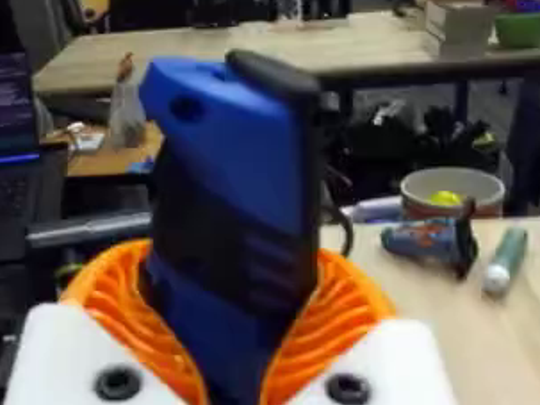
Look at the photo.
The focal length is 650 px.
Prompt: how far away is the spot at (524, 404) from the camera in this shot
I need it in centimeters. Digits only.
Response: 62.8

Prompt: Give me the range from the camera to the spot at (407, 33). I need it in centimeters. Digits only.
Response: 247.3

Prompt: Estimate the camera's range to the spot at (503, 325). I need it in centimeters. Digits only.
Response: 73.5

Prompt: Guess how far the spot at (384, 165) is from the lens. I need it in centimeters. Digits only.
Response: 262.1

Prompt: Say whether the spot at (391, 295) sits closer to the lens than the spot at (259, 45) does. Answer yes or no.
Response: yes

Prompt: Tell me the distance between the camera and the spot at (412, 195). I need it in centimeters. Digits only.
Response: 104.7

